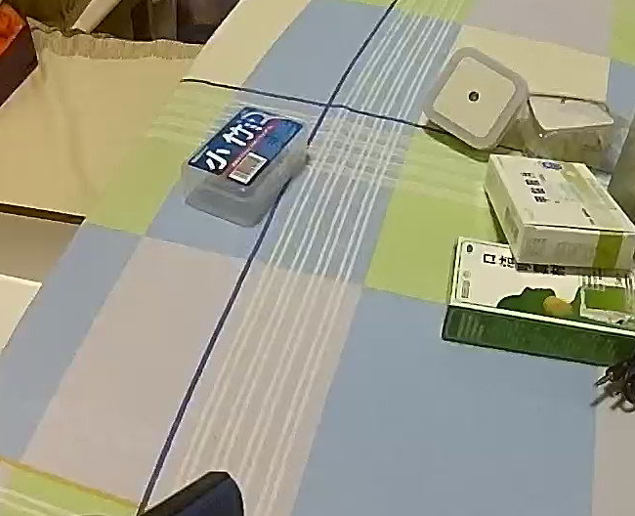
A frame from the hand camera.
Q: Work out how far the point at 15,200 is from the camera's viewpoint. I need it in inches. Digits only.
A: 34.7
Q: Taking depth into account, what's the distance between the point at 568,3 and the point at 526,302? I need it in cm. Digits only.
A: 45.9
